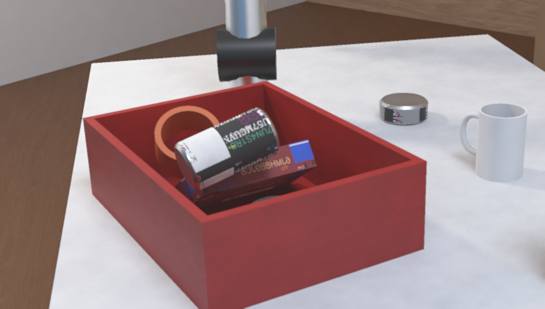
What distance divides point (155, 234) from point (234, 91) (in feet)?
1.14

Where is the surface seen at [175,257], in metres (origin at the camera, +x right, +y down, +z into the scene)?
(-0.113, 0.120, 1.024)

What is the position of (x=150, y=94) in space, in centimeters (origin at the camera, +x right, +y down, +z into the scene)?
(-24.0, -11.9, 173.2)

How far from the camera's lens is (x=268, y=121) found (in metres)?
1.11

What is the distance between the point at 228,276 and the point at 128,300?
0.13 meters

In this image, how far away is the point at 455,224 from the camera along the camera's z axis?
1163 mm

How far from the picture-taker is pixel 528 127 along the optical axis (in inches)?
58.50

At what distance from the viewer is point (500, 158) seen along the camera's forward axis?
1.27m

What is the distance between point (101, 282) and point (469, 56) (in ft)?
3.64

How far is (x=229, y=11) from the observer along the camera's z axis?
1.48 m

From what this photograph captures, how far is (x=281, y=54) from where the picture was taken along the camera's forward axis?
196.7 centimetres

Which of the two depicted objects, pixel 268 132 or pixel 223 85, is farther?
pixel 223 85

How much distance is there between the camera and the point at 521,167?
1.29 metres

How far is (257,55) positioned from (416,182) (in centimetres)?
49.5

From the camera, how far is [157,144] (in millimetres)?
1204

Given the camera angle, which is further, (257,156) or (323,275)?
(257,156)

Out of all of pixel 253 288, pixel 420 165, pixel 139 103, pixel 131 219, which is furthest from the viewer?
pixel 139 103
